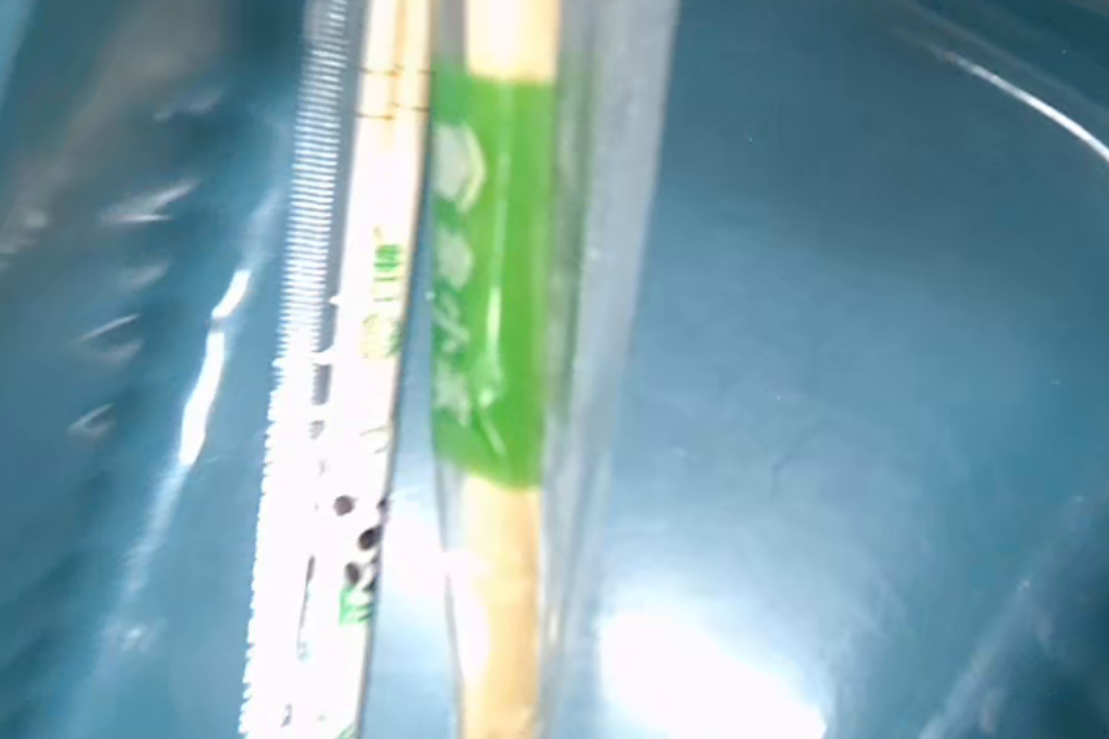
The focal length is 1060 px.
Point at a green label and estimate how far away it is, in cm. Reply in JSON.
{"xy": [492, 138], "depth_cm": 6.7}
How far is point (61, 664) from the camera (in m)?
0.179
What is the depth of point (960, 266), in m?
0.150
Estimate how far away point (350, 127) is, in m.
0.158
